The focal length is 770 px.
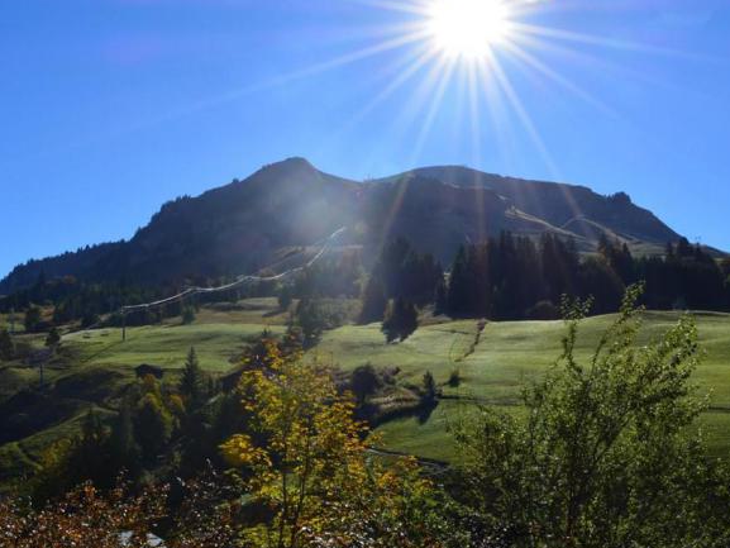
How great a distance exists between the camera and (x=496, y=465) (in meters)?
15.9

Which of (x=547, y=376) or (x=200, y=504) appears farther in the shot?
(x=200, y=504)

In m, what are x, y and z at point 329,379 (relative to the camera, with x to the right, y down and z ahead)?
(-0.79, 2.33, 17.03)

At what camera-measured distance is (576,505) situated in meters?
14.6

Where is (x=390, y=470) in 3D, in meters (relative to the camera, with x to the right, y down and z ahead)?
(0.62, 4.85, 19.01)

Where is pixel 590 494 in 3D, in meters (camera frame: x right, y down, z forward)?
(4.40, 4.31, 15.17)

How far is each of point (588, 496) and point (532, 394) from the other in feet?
8.60

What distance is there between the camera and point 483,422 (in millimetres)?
16796

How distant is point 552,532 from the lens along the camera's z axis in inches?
594

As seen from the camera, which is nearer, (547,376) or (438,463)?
(547,376)

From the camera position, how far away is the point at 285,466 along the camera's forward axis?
16.0 meters

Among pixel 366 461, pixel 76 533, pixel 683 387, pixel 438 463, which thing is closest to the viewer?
pixel 76 533

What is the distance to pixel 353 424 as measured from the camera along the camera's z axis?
56.9 ft

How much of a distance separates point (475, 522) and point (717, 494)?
465cm

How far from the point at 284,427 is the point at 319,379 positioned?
1233 millimetres

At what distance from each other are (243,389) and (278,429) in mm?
3532

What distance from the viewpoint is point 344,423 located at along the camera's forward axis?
1660 centimetres

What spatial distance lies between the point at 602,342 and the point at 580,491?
10.7ft

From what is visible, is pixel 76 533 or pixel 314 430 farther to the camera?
pixel 314 430

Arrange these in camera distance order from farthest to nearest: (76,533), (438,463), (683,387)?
(438,463) → (683,387) → (76,533)

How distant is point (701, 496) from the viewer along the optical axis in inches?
598

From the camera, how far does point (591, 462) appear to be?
14.7m

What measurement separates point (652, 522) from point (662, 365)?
3.18m
